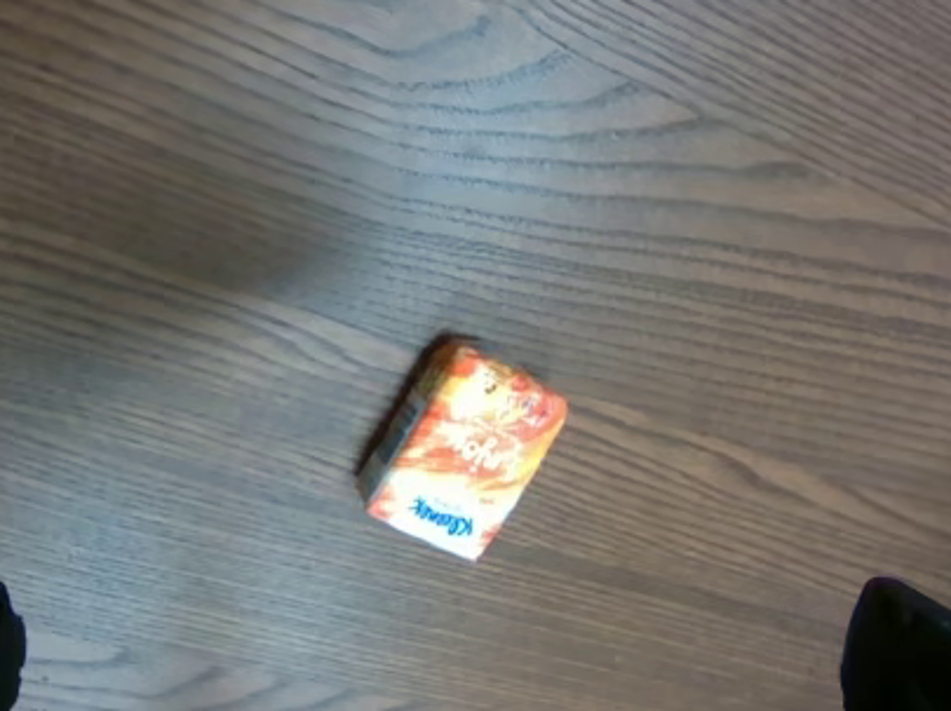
What's the orange packet near (475, 423)'s width? Answer in mm. Answer in JSON.
=> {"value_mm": 57}
Compute the depth of the orange packet near (475, 423) in camera coordinates. Answer in mm. Answer in JSON.
=> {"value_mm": 284}
